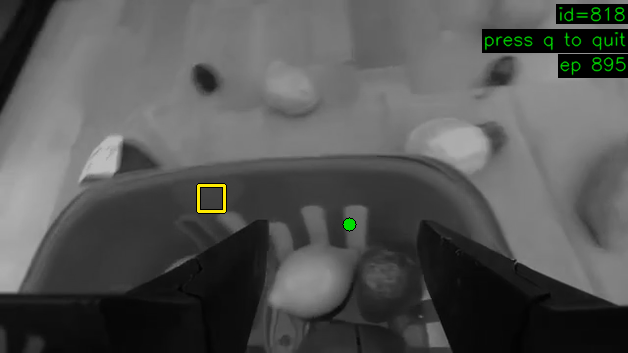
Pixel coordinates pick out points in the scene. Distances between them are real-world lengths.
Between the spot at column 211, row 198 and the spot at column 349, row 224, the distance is 8.8 cm.
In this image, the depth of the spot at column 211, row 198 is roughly 17.9 cm.
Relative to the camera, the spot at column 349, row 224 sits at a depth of 20.7 cm.
